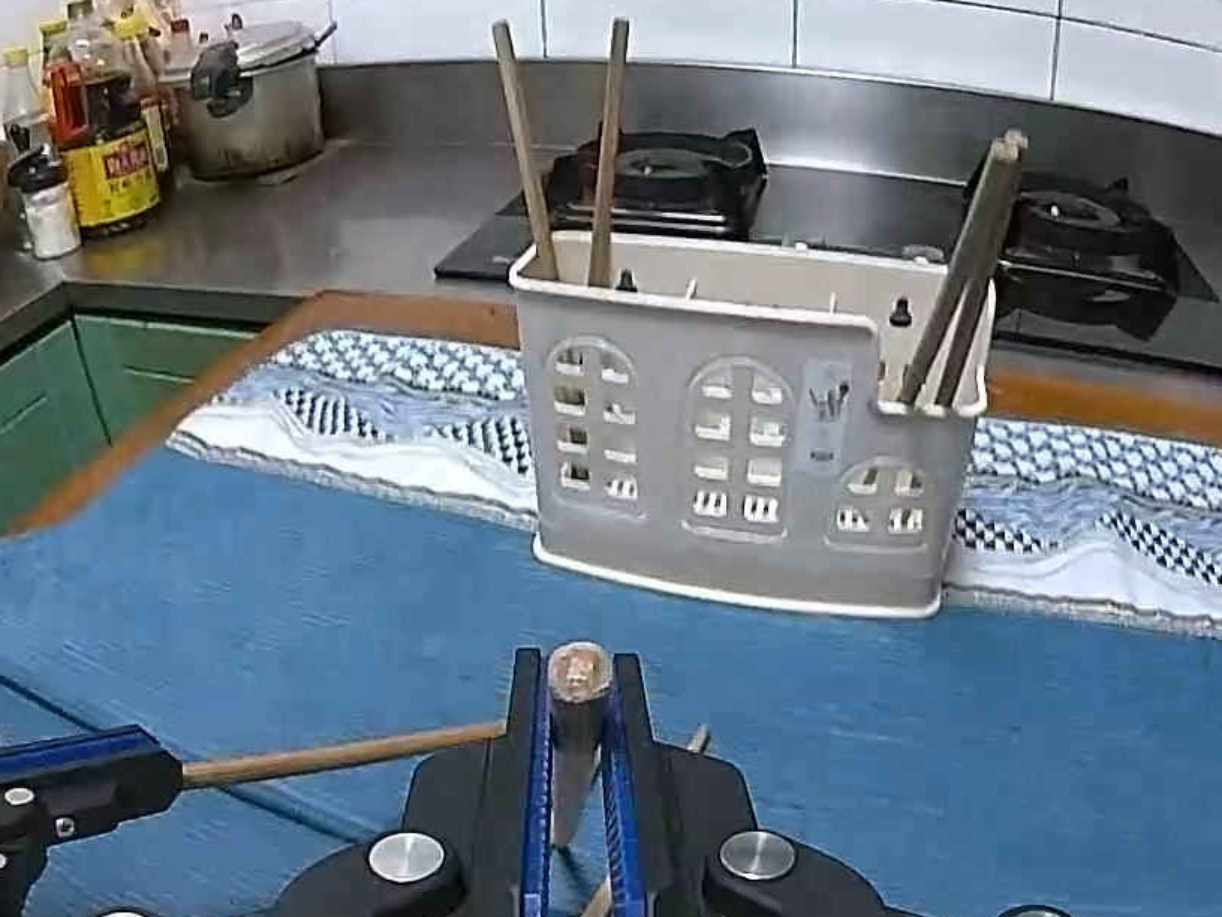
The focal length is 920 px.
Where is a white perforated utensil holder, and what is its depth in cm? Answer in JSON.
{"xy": [719, 433], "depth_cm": 36.6}
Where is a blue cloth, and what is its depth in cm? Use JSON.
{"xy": [1185, 791], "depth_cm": 28.4}
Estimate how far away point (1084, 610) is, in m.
0.378
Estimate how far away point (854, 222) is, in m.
0.906
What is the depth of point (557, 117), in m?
1.164
